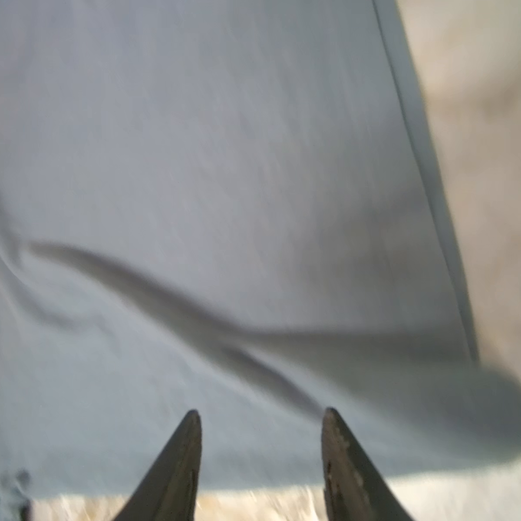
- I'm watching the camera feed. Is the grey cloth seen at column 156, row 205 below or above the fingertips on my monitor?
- The grey cloth seen at column 156, row 205 appears above the fingertips in the image.
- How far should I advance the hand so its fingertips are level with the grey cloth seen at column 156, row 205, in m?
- Roughly 0.130 meters.
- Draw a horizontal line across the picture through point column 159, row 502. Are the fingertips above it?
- Yes.
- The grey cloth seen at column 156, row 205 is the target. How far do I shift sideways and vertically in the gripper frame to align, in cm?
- Shift 6.8 centimeters left and 2.8 centimeters up.
